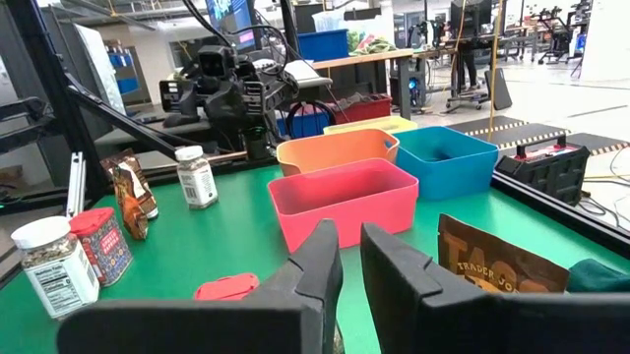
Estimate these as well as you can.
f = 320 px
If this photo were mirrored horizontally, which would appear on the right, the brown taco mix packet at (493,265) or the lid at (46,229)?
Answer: the lid
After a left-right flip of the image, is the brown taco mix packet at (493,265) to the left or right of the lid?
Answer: left
